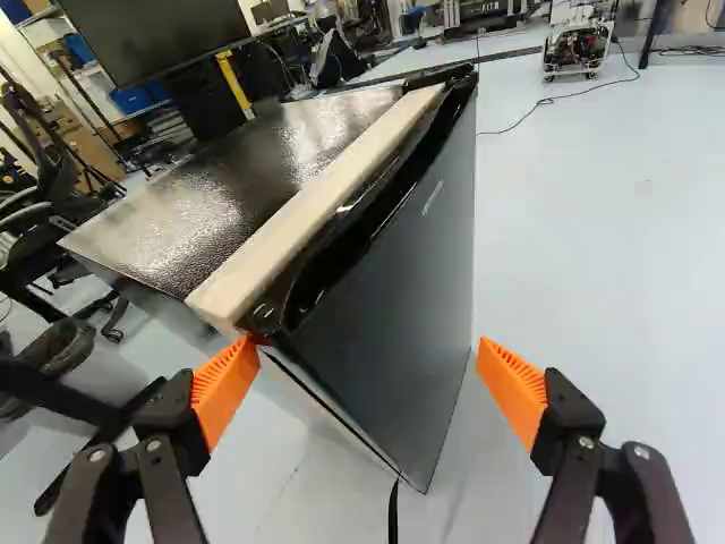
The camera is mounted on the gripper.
viewer distance to the fridge at 391,306: 0.9 ft
nearer item, the spot at 335,76 vs the pale strip at 322,204: the pale strip at 322,204
range to the spot at 651,111: 5.7 ft
excess range of the spot at 209,25 relative to the spot at 616,135: 3.8 ft
the spot at 597,194-the spot at 171,118 closer to camera: the spot at 597,194
distance camera to the spot at 187,236: 0.8 ft
